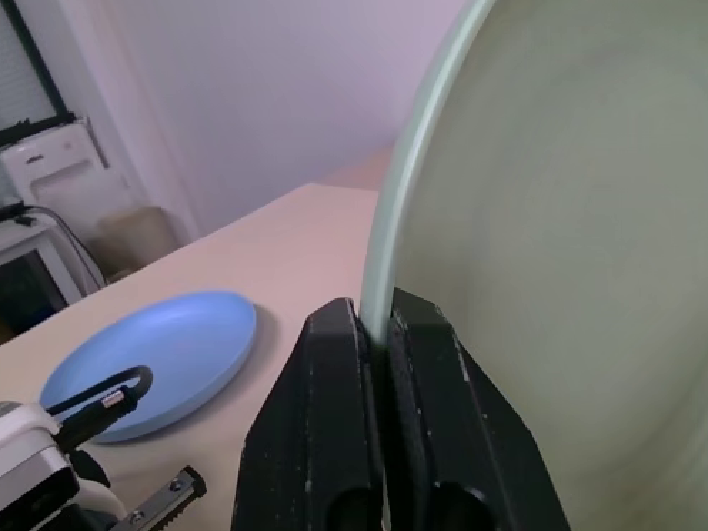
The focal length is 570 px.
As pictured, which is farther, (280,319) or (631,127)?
(280,319)

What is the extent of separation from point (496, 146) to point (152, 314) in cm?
48.8

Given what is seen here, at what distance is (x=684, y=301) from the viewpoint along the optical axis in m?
0.164

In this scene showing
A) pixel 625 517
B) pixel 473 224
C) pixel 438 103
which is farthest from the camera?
pixel 625 517

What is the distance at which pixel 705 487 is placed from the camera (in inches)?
6.71

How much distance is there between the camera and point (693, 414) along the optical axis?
17.4cm

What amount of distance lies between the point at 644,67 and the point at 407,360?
102 mm

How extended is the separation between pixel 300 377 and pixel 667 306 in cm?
12.8

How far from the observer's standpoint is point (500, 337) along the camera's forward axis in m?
0.123

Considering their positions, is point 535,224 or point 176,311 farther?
point 176,311

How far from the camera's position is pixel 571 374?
14.1 centimetres

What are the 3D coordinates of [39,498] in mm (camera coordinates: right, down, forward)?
(-106, 79, 181)

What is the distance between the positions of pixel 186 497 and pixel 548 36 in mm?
209

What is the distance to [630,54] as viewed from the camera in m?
0.130

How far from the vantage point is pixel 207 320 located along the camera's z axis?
1.695ft

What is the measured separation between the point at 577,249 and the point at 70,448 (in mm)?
183

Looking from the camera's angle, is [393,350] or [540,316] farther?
[540,316]

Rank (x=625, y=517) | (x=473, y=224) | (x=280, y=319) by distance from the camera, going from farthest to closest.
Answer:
(x=280, y=319) > (x=625, y=517) > (x=473, y=224)

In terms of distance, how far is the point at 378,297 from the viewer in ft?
0.269

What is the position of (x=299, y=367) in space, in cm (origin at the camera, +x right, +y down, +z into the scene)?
(-0.7, 1.3, 7.3)

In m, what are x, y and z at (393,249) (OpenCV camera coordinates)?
(0.006, -0.002, 0.081)

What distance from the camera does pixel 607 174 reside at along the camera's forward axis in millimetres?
135
